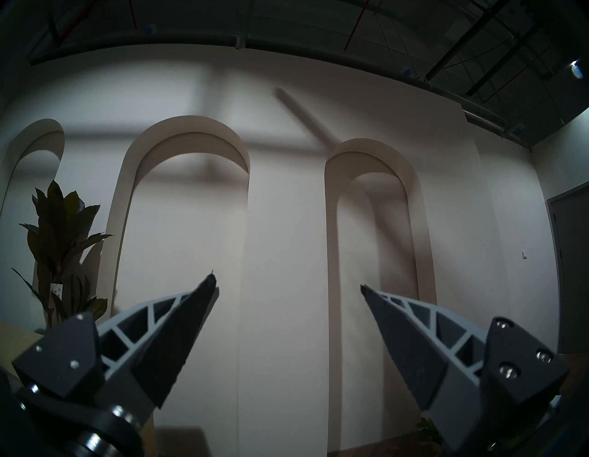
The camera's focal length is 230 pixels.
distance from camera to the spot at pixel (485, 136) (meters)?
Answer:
2.416 m
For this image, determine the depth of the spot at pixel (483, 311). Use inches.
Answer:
57.7 in
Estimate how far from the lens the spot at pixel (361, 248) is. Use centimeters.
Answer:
162.1 cm
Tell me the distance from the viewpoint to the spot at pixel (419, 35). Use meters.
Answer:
3.036 m
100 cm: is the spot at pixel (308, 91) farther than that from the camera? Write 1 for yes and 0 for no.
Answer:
1
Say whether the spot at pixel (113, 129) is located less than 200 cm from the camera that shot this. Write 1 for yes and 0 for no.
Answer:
1
